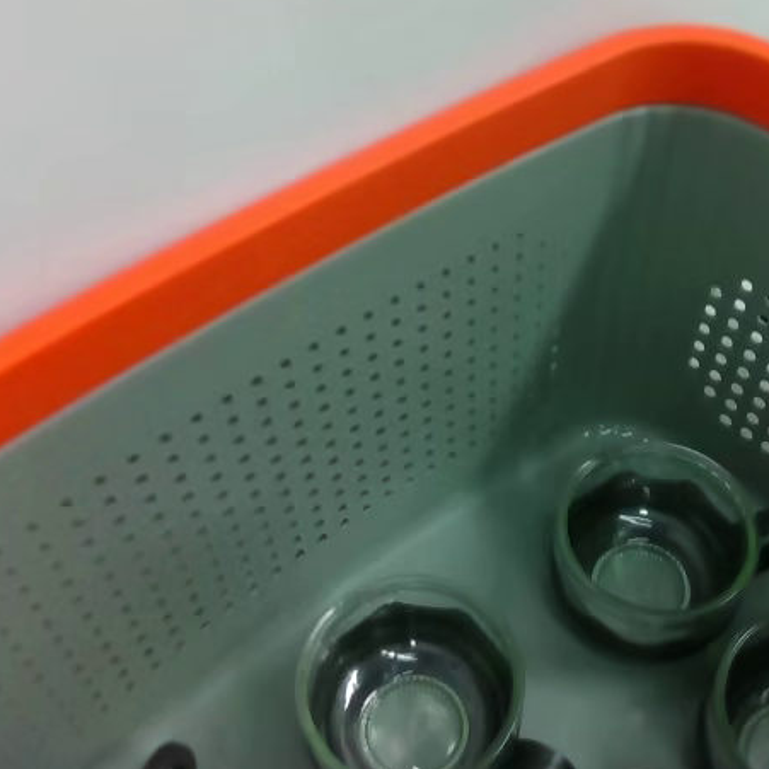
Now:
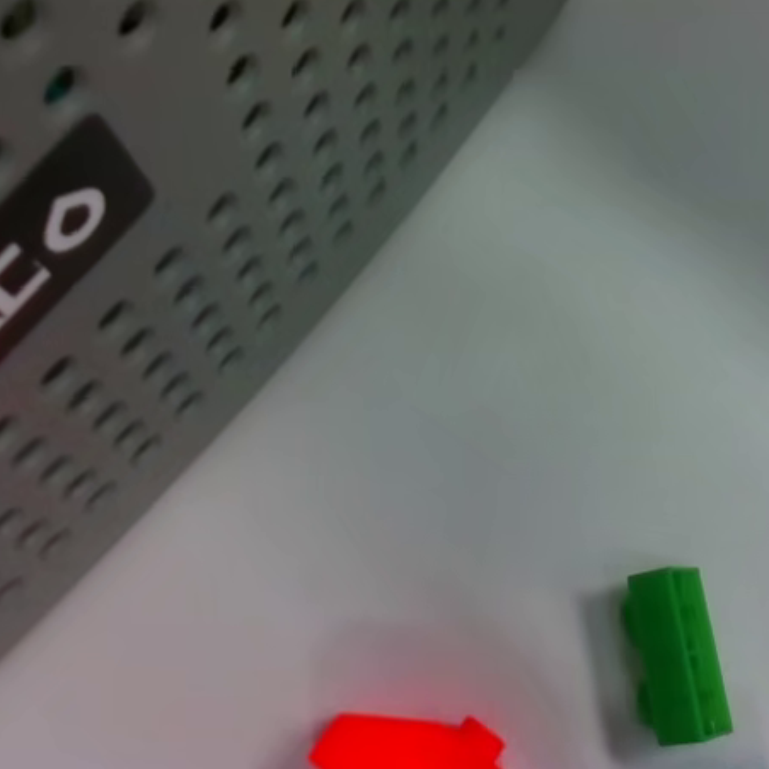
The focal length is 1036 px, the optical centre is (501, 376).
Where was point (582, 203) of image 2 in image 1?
out of view
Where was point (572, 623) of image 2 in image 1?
out of view
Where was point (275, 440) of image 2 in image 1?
out of view
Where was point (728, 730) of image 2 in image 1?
out of view
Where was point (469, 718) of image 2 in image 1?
out of view
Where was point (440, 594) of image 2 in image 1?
out of view
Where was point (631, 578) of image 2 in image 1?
out of view
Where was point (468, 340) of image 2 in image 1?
out of view
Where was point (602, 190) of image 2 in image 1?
out of view
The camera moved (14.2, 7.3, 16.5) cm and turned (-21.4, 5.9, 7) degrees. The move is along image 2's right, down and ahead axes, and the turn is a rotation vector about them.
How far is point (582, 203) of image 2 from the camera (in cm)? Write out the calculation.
Match in image 1: out of view, so can't triangulate
Depth ≈ 23.7 cm
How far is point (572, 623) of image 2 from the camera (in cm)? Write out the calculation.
Match in image 1: out of view, so can't triangulate
Depth ≈ 20.9 cm
